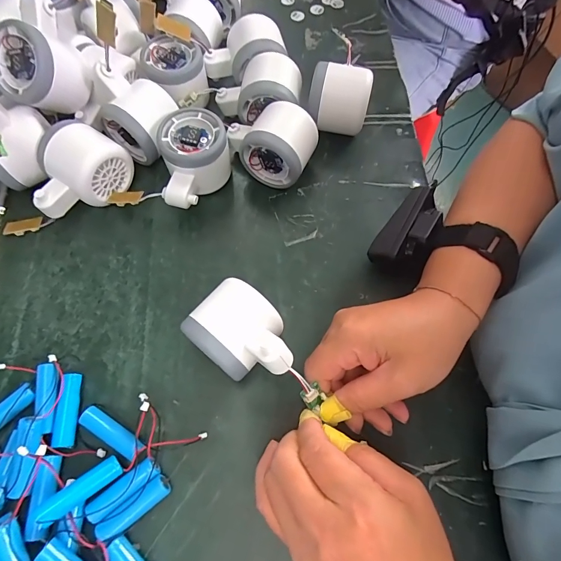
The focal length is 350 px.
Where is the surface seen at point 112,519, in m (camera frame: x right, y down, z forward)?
(-0.109, 0.156, 0.229)

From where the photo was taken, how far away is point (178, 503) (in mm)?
245

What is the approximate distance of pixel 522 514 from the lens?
0.685ft

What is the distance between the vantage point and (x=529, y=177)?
272mm

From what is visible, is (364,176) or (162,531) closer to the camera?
(162,531)

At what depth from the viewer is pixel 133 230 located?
325 millimetres

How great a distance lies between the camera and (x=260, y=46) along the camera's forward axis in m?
0.34

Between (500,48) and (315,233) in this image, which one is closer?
(315,233)

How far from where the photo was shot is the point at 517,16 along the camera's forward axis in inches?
23.26

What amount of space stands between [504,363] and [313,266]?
0.16m

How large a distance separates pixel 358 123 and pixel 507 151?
5.17 inches

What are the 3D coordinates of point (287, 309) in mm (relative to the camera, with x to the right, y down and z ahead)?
(6, 24, 298)

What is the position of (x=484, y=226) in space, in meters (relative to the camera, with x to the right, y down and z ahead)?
(0.147, -0.039, 0.254)

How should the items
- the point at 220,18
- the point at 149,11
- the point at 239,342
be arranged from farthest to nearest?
the point at 220,18, the point at 149,11, the point at 239,342

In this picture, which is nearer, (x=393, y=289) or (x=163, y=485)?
(x=163, y=485)

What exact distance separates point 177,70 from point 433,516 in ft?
1.30

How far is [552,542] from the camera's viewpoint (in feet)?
0.63

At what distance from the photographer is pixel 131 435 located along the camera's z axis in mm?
253

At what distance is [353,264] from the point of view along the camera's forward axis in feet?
1.03

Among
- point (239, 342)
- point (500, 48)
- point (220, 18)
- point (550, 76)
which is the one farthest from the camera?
point (500, 48)

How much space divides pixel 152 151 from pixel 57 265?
0.13 m

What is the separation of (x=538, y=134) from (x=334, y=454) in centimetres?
27.9

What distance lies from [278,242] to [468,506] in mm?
248
